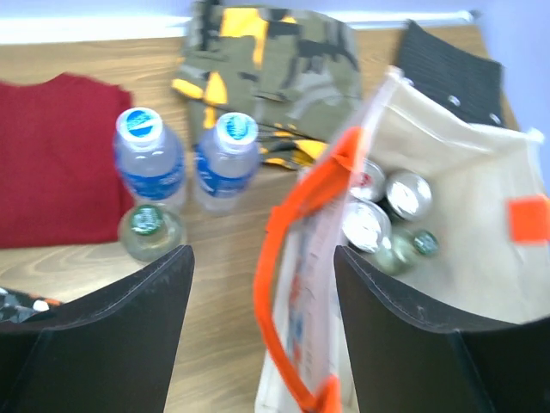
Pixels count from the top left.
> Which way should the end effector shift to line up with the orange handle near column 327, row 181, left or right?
Right
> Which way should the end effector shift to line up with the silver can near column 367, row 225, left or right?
Right
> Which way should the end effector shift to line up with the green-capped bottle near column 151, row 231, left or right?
Left
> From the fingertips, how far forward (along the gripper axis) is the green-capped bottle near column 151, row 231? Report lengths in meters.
0.088 m
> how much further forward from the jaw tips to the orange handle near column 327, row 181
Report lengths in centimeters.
12.0 cm
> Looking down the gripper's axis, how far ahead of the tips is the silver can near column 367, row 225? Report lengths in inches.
5.4 in
